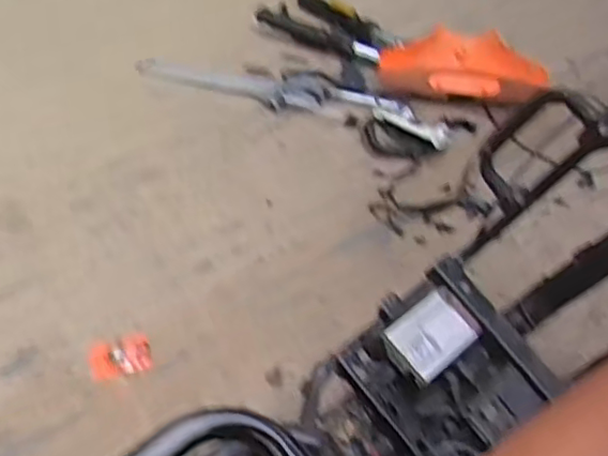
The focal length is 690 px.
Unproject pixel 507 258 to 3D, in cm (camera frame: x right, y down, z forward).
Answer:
(30.5, 4.6, 102.0)

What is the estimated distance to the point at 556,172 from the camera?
787 mm

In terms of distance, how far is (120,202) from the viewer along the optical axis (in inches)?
42.15

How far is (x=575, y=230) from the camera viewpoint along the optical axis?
1071 mm

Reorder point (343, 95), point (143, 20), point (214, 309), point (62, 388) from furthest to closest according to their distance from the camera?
point (143, 20) > point (343, 95) > point (214, 309) > point (62, 388)

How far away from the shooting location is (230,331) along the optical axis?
0.902 meters

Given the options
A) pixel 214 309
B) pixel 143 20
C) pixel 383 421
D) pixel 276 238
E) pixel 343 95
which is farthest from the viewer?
pixel 143 20

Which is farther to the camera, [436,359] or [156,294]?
[156,294]

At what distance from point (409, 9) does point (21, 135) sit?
2.739ft

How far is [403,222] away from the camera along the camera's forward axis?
105.8 cm

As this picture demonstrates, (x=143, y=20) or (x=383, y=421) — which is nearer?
(x=383, y=421)

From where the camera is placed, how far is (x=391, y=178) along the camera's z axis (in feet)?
3.650

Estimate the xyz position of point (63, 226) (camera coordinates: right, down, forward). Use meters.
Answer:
(-0.356, -0.002, 1.020)

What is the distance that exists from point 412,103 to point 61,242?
2.066ft

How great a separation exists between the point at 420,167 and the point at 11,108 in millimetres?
728

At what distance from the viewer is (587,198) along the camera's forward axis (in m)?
1.140

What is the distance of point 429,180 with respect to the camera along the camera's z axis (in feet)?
3.691

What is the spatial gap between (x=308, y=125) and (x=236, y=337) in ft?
1.512

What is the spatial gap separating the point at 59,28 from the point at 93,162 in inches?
17.92

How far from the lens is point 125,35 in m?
1.428

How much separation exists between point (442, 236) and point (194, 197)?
39.3 centimetres

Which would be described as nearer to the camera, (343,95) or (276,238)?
(276,238)

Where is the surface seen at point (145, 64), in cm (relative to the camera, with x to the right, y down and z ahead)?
(-30.2, -31.1, 130.7)
